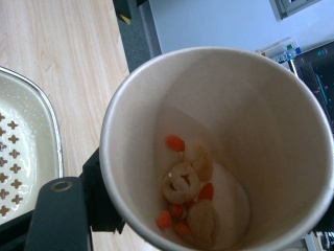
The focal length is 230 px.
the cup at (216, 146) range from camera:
5 inches
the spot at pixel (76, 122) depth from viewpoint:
15 inches
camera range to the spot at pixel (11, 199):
7 inches
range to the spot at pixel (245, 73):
4 inches
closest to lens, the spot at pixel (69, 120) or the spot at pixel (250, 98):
the spot at pixel (250, 98)
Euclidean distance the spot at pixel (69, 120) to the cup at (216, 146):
12 inches
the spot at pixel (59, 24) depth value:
16 inches
